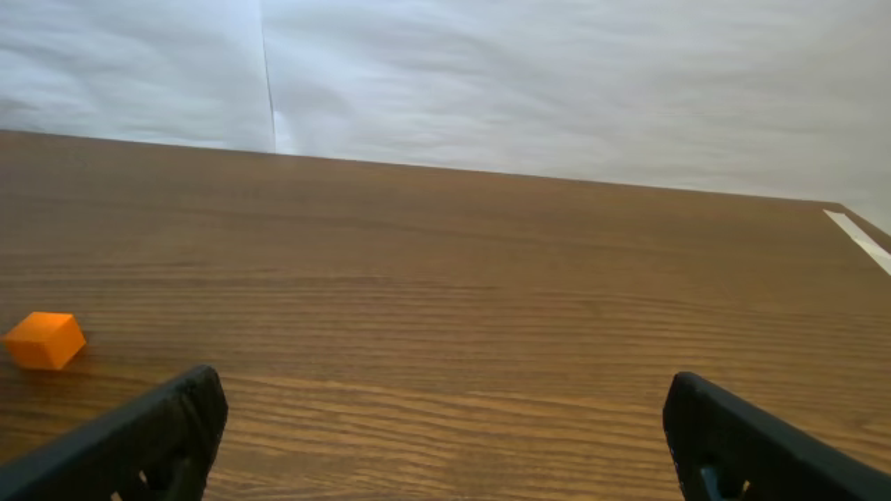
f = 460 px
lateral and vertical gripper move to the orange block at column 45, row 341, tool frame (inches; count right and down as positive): -10.1, 4.3
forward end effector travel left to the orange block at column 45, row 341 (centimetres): 14.8
